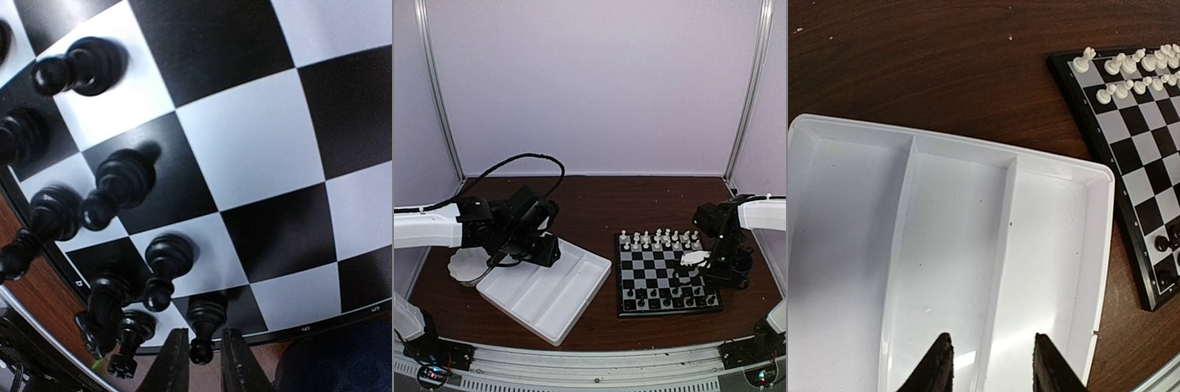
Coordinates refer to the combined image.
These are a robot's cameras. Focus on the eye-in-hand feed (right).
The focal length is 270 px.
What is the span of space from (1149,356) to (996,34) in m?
0.392

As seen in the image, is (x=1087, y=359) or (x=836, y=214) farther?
(x=836, y=214)

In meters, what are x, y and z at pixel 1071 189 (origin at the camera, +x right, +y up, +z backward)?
(0.080, 0.007, -0.242)

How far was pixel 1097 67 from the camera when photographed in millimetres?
257

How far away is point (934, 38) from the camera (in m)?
0.255

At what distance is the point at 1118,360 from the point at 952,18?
40.6 centimetres

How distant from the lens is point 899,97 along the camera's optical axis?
0.781ft

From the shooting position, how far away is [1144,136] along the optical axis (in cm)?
25.1

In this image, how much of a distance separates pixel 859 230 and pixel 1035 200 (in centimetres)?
15.2

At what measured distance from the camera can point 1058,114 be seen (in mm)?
258

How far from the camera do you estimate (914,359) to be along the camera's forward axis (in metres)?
0.198

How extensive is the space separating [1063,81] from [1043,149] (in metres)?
0.075

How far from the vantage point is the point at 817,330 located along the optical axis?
18.9 centimetres

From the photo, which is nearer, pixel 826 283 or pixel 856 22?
pixel 826 283

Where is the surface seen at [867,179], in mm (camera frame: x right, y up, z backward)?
(-98, 14, -218)

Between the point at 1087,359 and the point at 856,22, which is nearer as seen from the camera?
the point at 1087,359

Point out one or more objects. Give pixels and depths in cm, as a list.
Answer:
- white tray (845, 245): 20.7 cm

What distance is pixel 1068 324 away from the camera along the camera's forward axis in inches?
8.69
